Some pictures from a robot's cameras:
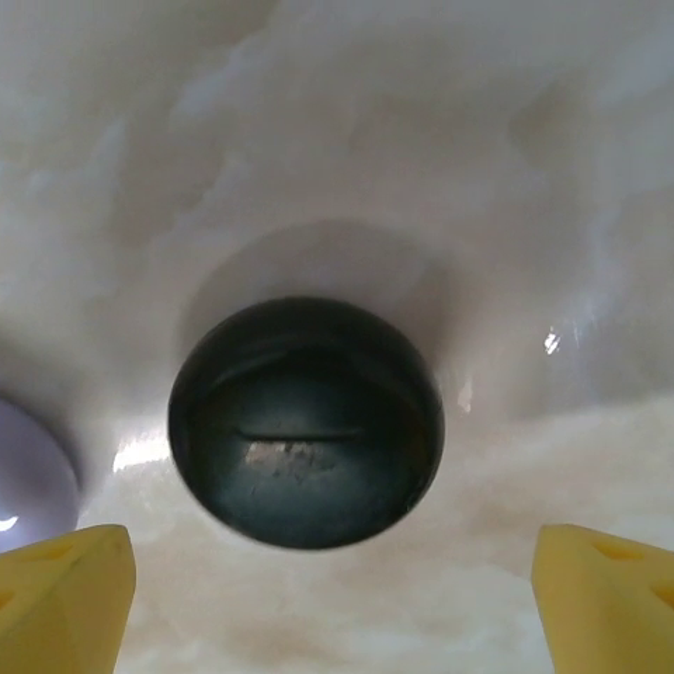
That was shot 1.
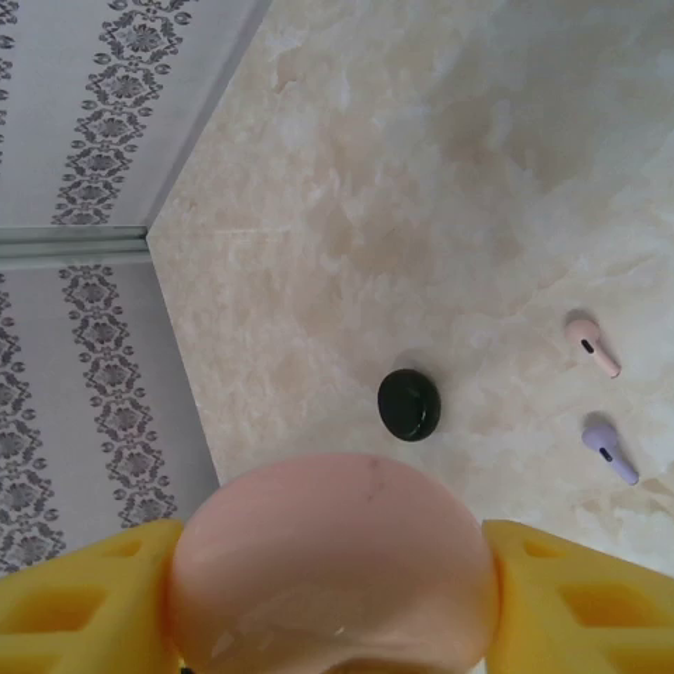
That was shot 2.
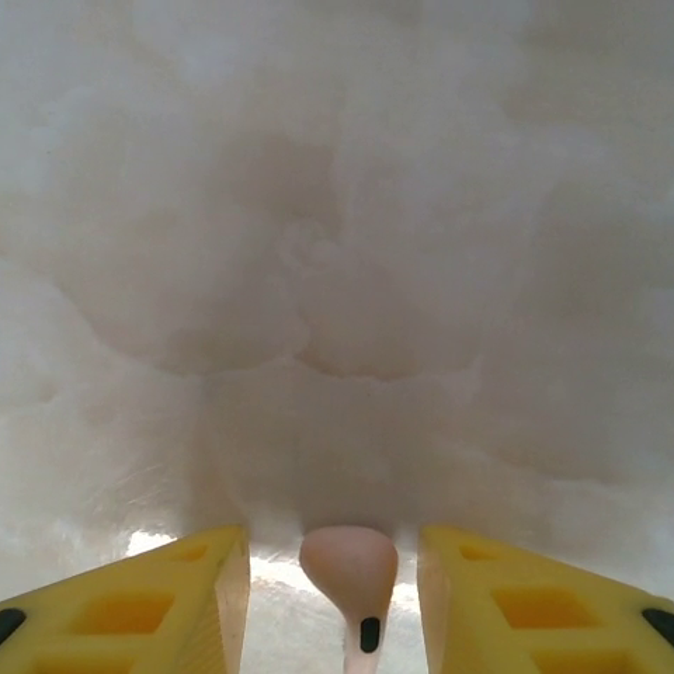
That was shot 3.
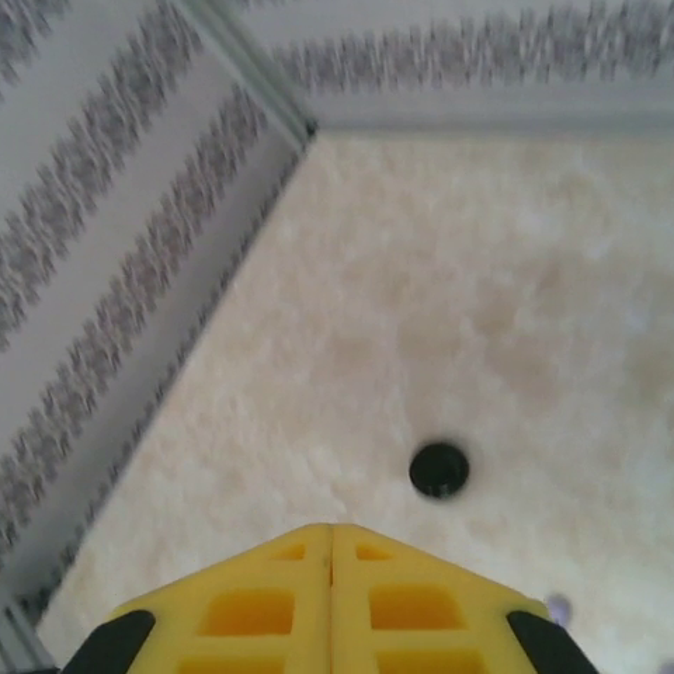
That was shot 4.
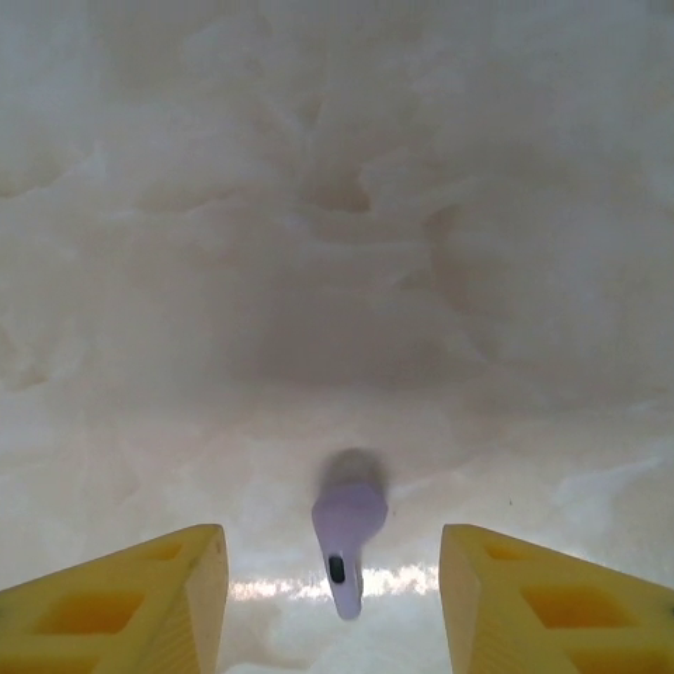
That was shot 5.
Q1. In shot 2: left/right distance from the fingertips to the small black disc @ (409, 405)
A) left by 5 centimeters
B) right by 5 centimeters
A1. B) right by 5 centimeters

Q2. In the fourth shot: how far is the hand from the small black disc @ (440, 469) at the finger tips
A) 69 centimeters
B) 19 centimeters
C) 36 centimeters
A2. C) 36 centimeters

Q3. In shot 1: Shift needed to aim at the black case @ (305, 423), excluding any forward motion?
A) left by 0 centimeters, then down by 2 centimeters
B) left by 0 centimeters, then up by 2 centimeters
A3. B) left by 0 centimeters, then up by 2 centimeters

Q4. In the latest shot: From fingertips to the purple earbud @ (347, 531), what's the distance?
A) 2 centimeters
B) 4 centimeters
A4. A) 2 centimeters

